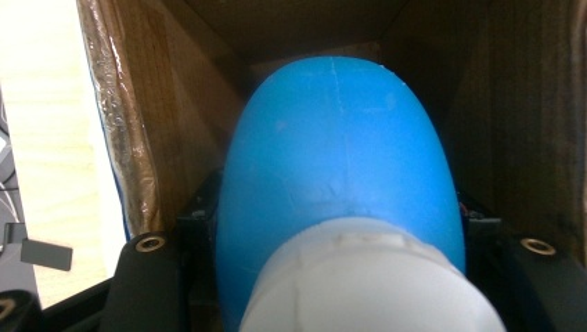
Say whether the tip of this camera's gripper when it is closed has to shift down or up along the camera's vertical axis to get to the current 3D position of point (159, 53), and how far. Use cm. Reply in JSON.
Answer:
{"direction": "up", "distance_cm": 3.8}

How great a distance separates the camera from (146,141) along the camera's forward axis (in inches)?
2.72

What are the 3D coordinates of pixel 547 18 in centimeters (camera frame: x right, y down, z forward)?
(5.7, -3.4, 6.8)

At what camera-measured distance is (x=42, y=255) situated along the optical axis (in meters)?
0.267

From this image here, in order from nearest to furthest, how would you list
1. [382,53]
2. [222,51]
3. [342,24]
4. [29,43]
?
[222,51] → [342,24] → [382,53] → [29,43]

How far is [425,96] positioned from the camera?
131 mm

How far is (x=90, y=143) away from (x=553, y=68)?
29.3 centimetres

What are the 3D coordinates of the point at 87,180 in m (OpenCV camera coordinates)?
(-0.176, 0.012, 0.255)

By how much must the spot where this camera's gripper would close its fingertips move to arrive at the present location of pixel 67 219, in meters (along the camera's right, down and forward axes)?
(-0.208, 0.039, 0.148)

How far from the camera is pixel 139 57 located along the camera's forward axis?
2.76 inches

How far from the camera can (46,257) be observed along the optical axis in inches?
10.49

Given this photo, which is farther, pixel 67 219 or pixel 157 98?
pixel 67 219

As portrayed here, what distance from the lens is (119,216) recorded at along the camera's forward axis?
0.813 ft

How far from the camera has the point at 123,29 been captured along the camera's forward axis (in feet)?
0.213

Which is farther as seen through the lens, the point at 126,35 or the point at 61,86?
the point at 61,86

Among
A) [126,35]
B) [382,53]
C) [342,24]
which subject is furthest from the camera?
[382,53]

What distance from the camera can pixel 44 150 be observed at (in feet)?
0.839

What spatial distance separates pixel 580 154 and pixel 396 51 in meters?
0.124

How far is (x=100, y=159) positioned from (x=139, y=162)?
0.720ft

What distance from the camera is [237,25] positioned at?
0.442 ft

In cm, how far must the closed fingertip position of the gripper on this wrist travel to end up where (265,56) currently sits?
11.3

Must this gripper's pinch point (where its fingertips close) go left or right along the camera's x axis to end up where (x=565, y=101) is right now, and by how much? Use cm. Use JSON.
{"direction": "right", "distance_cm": 5.0}

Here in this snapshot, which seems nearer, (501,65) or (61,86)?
(501,65)

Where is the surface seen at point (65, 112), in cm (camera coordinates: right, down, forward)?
(-19.1, -4.5, 25.0)

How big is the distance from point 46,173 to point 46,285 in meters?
0.104

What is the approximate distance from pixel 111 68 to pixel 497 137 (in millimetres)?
103

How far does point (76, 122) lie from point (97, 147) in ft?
0.093
